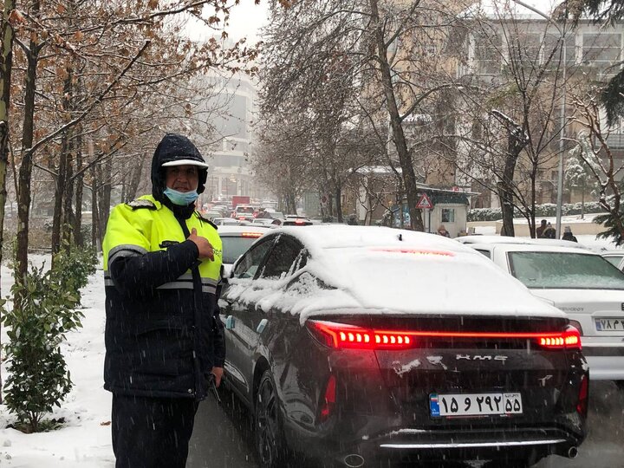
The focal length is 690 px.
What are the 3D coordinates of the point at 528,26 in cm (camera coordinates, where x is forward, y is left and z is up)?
(1823, -570, 547)

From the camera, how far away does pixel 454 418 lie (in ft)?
11.5

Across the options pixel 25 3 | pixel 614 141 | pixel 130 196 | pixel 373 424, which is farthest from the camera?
pixel 614 141

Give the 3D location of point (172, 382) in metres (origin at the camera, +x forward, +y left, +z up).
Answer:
(2.81, 0.56, -0.60)

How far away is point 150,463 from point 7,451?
2.21 m

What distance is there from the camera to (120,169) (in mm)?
25734

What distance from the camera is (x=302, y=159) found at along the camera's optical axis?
30672 millimetres

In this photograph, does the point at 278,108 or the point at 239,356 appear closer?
the point at 239,356

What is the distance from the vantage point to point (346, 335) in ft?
11.6

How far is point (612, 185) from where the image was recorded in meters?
13.1

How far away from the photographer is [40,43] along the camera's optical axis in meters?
7.98

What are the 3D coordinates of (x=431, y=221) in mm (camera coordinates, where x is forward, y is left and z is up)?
(44188, -7611, 803)

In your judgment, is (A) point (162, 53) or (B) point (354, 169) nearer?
(A) point (162, 53)

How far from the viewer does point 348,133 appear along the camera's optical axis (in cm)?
2316

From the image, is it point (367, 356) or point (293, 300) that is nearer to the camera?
point (367, 356)

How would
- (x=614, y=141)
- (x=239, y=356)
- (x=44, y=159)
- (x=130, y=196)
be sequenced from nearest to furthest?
(x=239, y=356) → (x=44, y=159) → (x=130, y=196) → (x=614, y=141)

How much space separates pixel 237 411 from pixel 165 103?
11.4 metres

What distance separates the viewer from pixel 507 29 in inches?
702

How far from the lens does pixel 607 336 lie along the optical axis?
6402mm

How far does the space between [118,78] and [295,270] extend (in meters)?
3.50

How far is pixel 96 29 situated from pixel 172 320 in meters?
5.12

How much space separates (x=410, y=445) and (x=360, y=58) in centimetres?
1640

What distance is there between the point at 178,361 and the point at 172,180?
2.54 feet
